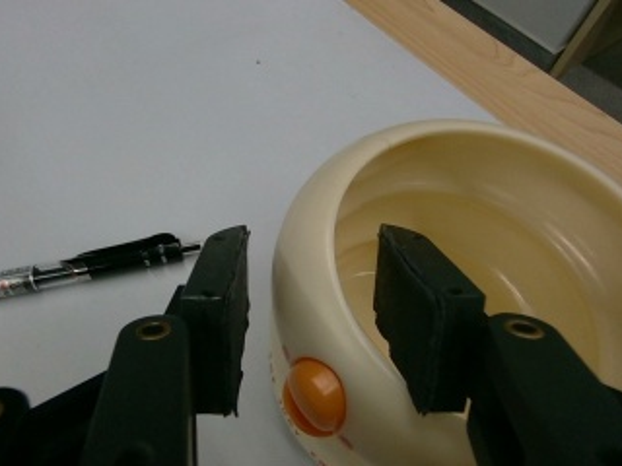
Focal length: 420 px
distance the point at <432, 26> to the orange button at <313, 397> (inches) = 13.5
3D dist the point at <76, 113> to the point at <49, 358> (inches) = 5.8
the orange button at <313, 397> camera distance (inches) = 3.7
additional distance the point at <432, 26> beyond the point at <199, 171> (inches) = 4.8
